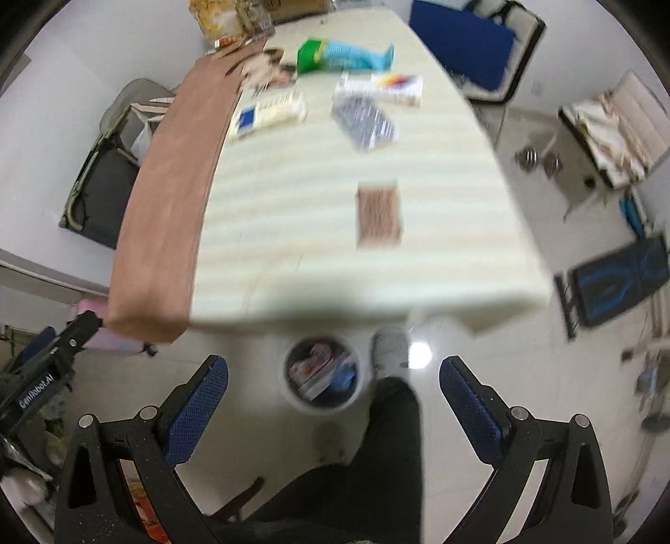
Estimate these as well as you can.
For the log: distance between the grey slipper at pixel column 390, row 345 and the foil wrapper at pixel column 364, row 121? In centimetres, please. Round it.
76 centimetres.
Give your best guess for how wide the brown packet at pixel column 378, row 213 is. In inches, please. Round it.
2 inches.
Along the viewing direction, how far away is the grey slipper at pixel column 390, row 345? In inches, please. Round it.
36 inches.
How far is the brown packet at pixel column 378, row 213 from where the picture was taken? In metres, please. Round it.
0.29 metres.
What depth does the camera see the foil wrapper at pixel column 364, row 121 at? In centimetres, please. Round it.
33 centimetres.
